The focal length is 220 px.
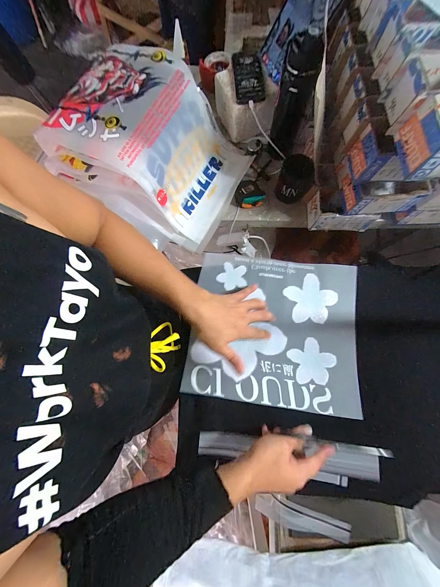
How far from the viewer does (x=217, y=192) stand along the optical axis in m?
0.643

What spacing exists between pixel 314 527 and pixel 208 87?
1274mm

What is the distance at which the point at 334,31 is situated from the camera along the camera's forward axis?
1.651ft

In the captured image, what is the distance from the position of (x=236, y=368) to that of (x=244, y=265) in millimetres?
218

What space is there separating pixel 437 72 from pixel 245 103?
1.292 feet

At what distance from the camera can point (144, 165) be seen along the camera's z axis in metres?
0.463

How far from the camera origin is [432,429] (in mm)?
380

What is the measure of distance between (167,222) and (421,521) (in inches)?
36.42

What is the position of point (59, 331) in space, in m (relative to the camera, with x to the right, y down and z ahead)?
(-0.134, 0.032, 0.179)

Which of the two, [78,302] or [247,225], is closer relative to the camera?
[78,302]

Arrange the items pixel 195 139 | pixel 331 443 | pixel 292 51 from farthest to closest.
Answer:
pixel 195 139 → pixel 292 51 → pixel 331 443

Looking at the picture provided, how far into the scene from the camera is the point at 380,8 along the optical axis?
0.403 meters

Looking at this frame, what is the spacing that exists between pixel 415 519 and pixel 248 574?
1.385 feet

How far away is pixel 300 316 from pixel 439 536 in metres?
0.541

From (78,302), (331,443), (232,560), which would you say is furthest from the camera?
(232,560)

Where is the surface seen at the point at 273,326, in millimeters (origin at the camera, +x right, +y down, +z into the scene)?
(108, 67, 434)

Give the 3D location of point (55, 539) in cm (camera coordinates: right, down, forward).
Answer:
(-17.7, 26.4, 23.2)

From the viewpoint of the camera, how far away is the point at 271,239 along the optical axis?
3.857 ft

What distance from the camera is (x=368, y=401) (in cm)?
38.0

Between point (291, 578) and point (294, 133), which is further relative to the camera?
point (294, 133)

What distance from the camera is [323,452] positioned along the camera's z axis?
33.8 centimetres

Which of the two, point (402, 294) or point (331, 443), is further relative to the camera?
point (402, 294)

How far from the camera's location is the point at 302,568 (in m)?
0.385
